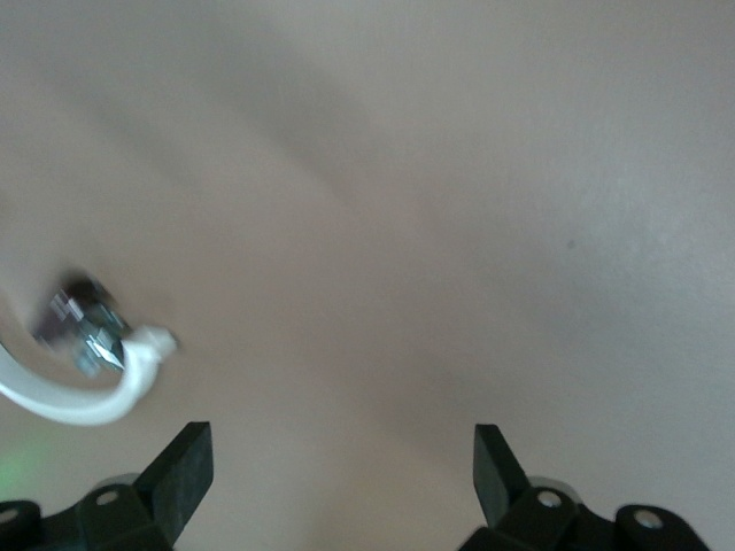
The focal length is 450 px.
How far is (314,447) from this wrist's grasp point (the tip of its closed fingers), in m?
0.246

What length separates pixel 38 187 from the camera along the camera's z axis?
314mm

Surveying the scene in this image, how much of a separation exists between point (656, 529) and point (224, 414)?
14.06 inches

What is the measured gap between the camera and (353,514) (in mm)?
426

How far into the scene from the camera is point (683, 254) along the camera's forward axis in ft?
0.909

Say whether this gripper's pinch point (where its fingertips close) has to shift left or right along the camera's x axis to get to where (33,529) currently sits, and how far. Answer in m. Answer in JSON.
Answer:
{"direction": "left", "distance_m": 0.063}

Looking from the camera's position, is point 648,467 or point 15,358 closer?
point 648,467

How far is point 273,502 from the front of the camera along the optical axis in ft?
1.419

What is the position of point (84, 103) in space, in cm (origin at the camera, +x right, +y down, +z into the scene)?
(-18.4, -11.4, 28.4)

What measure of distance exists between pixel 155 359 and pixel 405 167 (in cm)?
25.5

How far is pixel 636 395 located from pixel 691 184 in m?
0.157

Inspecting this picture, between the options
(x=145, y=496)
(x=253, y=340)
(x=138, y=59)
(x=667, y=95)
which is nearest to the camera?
(x=145, y=496)

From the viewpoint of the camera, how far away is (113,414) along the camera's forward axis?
387 mm

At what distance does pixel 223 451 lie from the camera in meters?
0.410

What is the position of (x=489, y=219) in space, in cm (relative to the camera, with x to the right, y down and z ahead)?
(7.6, -3.9, 28.3)

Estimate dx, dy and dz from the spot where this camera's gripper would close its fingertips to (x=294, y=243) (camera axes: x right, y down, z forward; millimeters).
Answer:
(-43, -87, 144)

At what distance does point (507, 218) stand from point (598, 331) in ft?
0.351

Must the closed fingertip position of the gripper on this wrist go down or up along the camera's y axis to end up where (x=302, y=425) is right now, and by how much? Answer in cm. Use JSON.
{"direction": "down", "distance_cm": 6.2}

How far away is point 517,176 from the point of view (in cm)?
26.9

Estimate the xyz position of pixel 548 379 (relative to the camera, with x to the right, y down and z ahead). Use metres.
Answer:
(0.132, 0.074, 0.330)

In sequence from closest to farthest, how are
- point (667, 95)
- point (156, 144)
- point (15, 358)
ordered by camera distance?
point (667, 95) < point (156, 144) < point (15, 358)

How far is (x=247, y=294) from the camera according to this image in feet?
1.086

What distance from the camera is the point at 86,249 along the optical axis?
0.332 meters

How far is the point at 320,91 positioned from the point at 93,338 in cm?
26.0

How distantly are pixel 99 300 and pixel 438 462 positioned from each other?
30.6 cm

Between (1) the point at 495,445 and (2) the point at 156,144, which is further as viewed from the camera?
(2) the point at 156,144

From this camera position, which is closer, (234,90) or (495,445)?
(495,445)
